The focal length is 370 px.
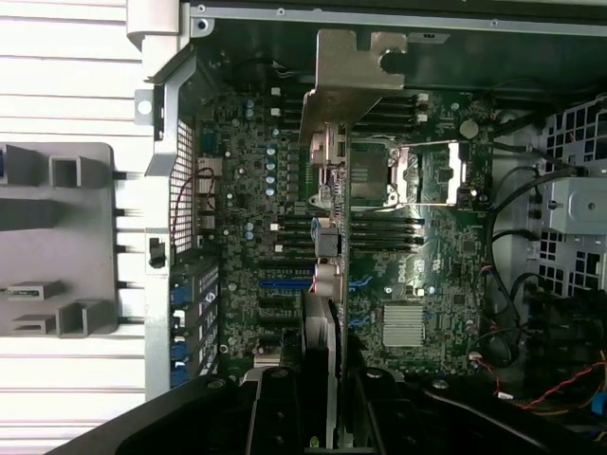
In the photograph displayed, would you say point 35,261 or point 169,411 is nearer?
point 169,411

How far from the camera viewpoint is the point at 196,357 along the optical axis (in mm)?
305

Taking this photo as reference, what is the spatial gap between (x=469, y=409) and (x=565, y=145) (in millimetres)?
386

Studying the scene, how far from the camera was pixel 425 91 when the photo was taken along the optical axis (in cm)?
38.0

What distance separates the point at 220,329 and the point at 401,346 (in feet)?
0.637

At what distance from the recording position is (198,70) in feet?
0.875

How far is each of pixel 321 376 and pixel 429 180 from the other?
0.313 meters

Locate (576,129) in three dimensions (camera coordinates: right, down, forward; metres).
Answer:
(0.267, -0.100, 0.361)

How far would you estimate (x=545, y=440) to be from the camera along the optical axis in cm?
7.5

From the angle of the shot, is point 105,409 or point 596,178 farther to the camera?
point 105,409

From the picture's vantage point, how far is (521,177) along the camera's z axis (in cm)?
40.1

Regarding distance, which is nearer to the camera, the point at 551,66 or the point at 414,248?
the point at 551,66

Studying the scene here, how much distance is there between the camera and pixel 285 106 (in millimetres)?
378

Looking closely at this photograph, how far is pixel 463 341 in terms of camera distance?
0.405 metres

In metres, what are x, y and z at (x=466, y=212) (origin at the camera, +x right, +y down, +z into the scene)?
(0.174, -0.020, 0.396)

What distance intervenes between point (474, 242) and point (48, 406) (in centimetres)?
50.6

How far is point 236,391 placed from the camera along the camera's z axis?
10.1 cm
